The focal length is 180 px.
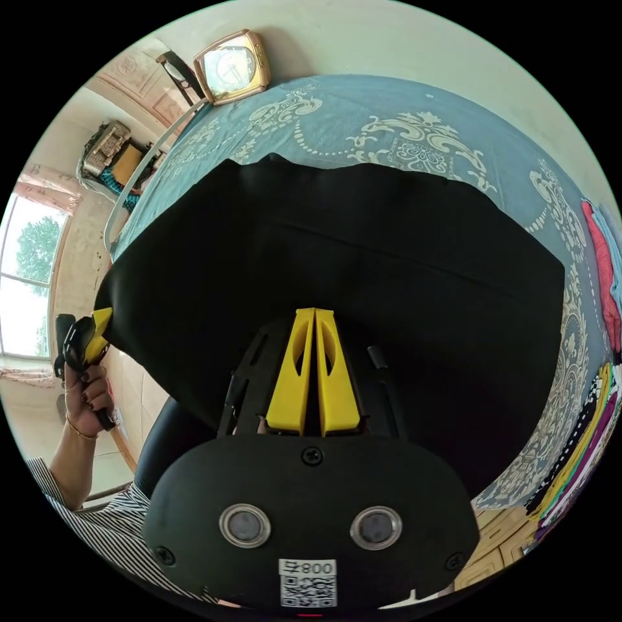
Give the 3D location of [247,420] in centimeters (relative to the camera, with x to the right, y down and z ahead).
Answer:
(-2.4, 3.8, 5.7)

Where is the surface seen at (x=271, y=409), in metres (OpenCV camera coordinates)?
(-0.016, 0.036, 0.062)

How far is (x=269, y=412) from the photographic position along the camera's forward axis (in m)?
0.061

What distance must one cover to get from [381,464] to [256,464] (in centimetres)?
3.7

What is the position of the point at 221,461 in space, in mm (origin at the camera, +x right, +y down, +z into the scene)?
(-27, 44, 39)

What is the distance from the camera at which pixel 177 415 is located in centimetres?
22.1

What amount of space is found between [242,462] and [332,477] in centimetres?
2.6

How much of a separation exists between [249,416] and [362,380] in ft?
0.159

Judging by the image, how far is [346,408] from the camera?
0.063 meters

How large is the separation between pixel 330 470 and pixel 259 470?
2.0 centimetres

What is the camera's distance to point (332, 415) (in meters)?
0.061

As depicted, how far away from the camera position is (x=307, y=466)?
0.040 meters

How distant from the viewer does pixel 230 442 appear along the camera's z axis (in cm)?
4.5

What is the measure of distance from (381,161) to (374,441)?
0.338m

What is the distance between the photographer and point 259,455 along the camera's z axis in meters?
0.042

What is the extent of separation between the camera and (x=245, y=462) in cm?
4.0

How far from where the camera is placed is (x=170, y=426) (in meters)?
0.208
